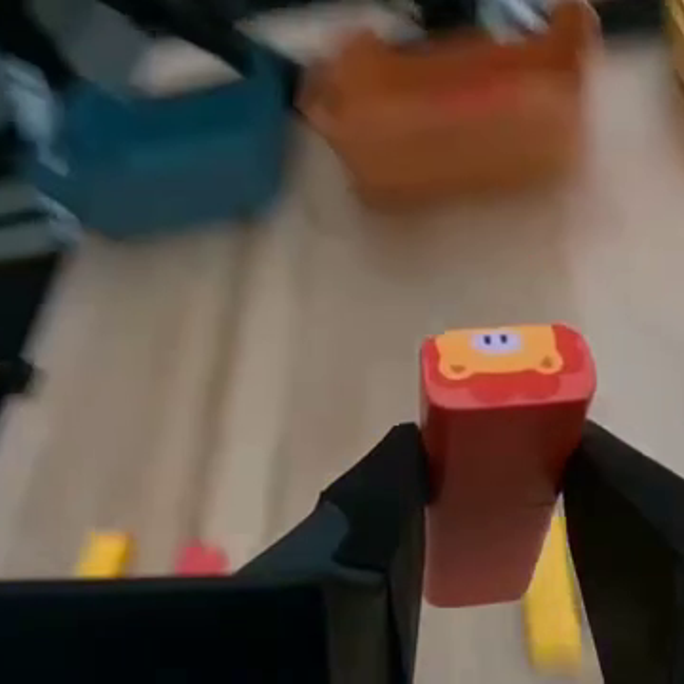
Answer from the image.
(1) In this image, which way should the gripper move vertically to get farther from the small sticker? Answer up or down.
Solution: down
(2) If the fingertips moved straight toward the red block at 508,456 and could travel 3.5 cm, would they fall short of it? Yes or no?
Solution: No.
